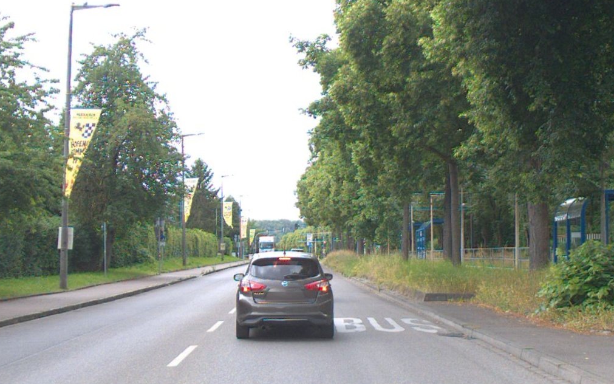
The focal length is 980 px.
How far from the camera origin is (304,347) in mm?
15709

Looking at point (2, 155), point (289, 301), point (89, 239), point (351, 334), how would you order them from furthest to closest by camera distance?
point (89, 239)
point (2, 155)
point (351, 334)
point (289, 301)

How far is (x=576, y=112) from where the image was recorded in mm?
19600

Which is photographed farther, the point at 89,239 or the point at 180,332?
the point at 89,239

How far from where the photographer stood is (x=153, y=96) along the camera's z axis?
187 feet

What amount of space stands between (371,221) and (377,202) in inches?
315

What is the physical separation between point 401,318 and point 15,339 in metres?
8.76

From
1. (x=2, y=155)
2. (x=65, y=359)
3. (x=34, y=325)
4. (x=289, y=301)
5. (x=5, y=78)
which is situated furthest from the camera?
(x=5, y=78)

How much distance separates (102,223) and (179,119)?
23.2 ft

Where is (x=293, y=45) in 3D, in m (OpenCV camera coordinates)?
(-0.44, -4.42, 31.49)

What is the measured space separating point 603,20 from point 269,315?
10342 mm

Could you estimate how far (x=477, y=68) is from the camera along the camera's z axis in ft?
60.8

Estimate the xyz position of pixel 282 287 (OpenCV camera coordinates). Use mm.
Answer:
(-413, 1556, 16698)

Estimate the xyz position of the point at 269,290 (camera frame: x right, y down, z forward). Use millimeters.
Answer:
(-633, 1610, 16686)

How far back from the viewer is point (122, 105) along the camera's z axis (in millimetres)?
54528

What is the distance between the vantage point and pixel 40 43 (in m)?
33.7

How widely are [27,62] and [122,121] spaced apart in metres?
20.8

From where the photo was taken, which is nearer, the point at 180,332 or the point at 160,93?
the point at 180,332

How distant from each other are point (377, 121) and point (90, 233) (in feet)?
96.8

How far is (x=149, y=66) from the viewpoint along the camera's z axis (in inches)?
2353

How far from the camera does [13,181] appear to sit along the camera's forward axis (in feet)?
100

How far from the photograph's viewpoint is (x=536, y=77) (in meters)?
18.6

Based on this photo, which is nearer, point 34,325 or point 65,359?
point 65,359
